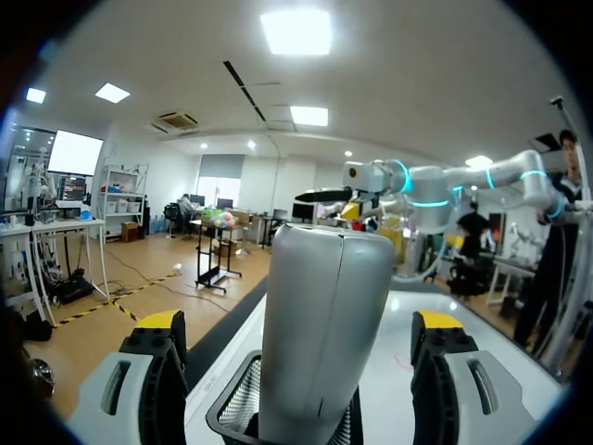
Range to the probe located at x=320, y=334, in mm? Around 55 millimeters.
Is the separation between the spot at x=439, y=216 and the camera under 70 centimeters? Yes.
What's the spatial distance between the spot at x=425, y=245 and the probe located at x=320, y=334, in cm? Approximately 246.9 centimeters.
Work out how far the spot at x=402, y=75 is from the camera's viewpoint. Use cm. Roughly 143.0 centimeters.
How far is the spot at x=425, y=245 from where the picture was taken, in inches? 79.4 inches or so.
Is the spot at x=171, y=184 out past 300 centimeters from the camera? Yes.
